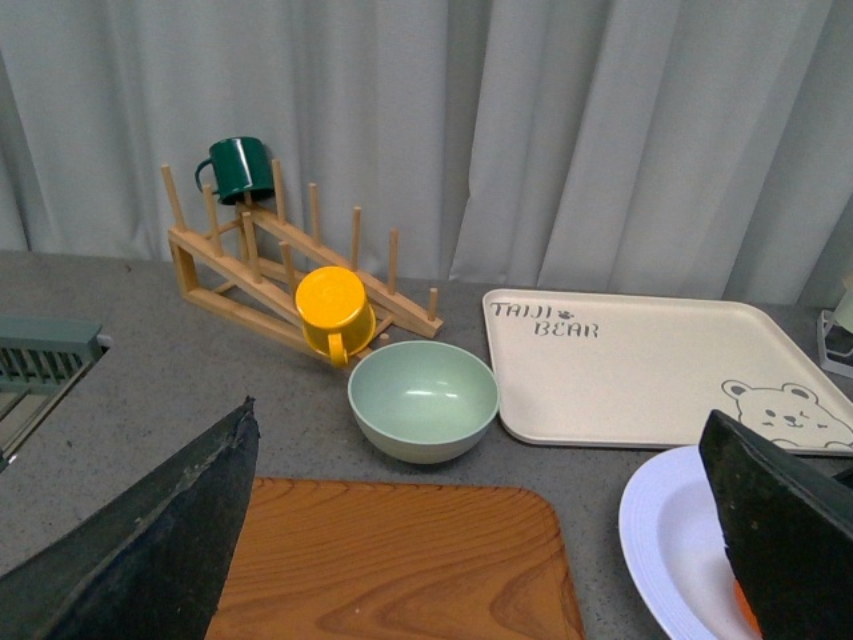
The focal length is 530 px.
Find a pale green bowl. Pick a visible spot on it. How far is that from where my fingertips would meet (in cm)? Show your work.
Where the fingertips would meet: at (479, 424), depth ≈ 10.2 cm
Pale green bowl: at (421, 394), depth ≈ 53.2 cm
Ahead = object depth - fingertip depth = 53.2 - 10.2 = 43.0 cm
Right of the fingertips ≈ -1.4 cm
Down from the fingertips ≈ 4.7 cm
Distance = √(ahead² + right² + down²) = √(43.0² + (-1.4)² + 4.7²) = 43.3 cm
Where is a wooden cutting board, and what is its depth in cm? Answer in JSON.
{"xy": [339, 559], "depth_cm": 38.3}
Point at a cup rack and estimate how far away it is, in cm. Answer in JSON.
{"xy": [264, 280], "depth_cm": 59.9}
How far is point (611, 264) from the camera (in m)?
0.727
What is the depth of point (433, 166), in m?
0.663
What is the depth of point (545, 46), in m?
0.592
